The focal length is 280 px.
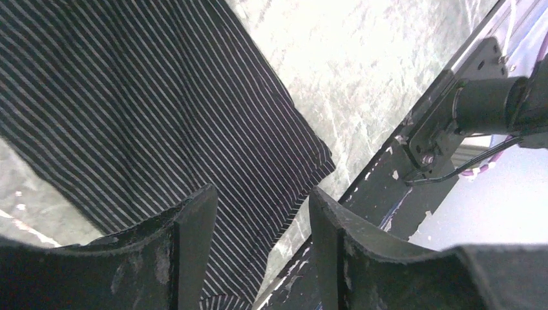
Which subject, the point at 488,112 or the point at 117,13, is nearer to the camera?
the point at 117,13

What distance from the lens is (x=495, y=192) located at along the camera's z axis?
0.419m

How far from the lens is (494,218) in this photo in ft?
1.408

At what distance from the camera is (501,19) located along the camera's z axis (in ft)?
1.200

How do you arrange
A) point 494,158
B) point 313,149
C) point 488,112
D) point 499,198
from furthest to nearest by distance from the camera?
point 499,198, point 494,158, point 488,112, point 313,149

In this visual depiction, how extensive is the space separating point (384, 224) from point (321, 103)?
16.1cm

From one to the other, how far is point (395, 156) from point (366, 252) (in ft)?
0.912

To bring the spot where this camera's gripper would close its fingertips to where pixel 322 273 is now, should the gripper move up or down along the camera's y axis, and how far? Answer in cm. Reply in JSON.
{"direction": "down", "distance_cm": 2.7}

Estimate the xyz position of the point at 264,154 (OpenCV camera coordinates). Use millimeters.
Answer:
(-7, -2, 245)

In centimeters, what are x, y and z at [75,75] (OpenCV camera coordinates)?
(-12.8, -5.3, 17.8)

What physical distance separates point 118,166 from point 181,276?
0.135 meters

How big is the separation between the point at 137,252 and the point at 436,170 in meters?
0.357

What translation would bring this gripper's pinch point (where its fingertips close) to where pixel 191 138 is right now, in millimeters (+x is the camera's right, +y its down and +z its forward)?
(-57, -31, 65)

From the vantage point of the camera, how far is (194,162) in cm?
21.8

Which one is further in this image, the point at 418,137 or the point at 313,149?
the point at 418,137

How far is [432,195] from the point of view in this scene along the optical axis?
0.348 metres

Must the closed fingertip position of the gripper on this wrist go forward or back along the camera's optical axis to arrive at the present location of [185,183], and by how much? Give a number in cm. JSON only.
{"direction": "forward", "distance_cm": 6.9}

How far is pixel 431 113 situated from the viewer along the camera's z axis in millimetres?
320

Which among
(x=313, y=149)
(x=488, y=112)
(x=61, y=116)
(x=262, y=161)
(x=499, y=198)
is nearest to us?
(x=61, y=116)

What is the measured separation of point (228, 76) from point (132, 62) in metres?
0.069

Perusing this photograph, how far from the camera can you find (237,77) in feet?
0.737

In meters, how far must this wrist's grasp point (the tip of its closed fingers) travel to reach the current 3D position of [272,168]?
0.101

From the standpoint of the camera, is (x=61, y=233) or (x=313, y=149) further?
(x=313, y=149)

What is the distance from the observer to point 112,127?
0.190 metres

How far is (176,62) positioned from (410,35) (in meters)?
0.249

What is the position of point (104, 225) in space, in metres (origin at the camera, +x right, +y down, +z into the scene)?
(-0.120, 0.049, 0.197)

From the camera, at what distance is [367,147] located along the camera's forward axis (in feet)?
0.971
